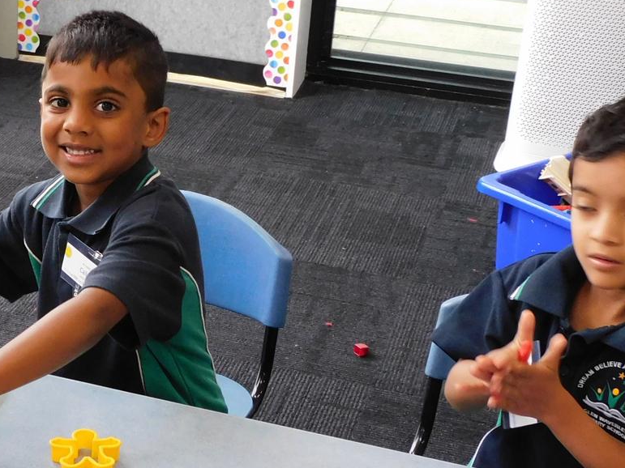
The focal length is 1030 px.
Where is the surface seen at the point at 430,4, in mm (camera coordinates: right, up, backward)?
(416, 815, -3680)

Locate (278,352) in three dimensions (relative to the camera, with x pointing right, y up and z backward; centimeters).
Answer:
(-7, -25, -214)

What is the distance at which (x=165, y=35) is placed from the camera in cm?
359

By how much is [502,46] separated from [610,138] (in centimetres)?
265

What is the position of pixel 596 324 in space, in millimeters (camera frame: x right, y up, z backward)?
(303, -97, -1109)

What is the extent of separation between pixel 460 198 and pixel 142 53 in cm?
182

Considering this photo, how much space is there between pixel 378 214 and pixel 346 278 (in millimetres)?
373

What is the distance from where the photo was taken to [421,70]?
3.61 metres

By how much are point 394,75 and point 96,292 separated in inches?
108

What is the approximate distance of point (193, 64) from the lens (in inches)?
142

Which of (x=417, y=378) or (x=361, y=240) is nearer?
(x=417, y=378)

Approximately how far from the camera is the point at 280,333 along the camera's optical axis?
2.18 metres

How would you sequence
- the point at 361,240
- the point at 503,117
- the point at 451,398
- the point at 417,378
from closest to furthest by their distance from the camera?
the point at 451,398 < the point at 417,378 < the point at 361,240 < the point at 503,117

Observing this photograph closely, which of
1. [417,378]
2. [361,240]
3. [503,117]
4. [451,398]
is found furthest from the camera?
[503,117]

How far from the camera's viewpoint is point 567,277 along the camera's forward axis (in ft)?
3.69

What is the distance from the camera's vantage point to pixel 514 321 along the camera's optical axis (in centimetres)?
115

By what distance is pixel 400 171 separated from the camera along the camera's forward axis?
9.90ft

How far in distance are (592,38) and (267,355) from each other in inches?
65.5

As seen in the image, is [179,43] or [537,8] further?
[179,43]

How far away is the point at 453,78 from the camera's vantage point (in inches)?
142

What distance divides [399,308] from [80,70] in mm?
1323

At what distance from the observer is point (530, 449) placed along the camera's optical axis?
113 cm

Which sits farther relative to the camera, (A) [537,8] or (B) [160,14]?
(B) [160,14]
